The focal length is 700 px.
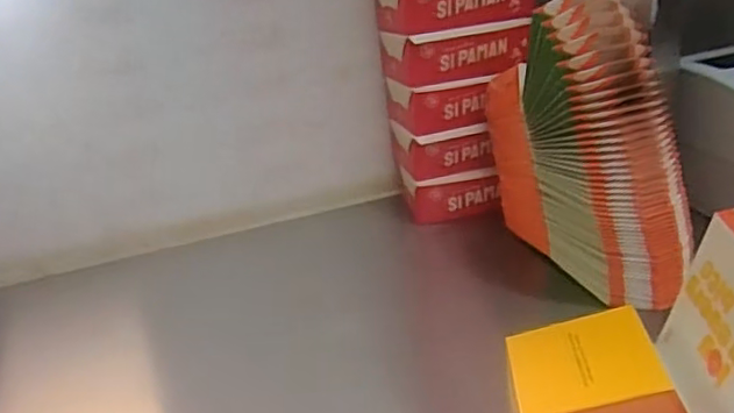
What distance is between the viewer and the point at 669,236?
68.3 cm

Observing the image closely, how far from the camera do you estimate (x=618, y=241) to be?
69.9 centimetres

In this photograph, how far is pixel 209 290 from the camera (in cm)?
119.1

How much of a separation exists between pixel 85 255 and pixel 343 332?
45.0cm

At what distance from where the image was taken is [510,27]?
0.883m

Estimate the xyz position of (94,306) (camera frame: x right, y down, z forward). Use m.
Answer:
(-0.435, 0.160, 1.137)

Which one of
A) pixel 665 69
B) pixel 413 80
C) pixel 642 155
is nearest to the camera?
pixel 642 155

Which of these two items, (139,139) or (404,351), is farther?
(404,351)

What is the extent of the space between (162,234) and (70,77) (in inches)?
9.34

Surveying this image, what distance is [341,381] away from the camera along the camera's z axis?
1242mm

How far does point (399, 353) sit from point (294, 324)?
0.187 meters

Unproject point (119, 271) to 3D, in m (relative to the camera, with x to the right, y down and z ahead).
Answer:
(-0.403, 0.106, 1.155)

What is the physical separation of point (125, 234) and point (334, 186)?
0.295m

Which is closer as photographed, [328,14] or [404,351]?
[328,14]

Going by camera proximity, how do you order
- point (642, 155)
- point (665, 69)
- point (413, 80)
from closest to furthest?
point (642, 155) < point (665, 69) < point (413, 80)

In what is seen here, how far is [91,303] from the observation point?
1.130m

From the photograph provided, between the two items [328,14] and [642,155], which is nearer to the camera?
[642,155]

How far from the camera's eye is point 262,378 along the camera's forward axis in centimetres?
124.4

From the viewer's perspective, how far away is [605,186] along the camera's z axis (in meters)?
0.686

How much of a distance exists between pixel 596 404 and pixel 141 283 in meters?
0.918

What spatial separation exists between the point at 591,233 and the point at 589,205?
3.3 cm

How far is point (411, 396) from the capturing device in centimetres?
120.3

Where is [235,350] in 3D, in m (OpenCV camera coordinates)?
(-0.228, 0.251, 1.233)
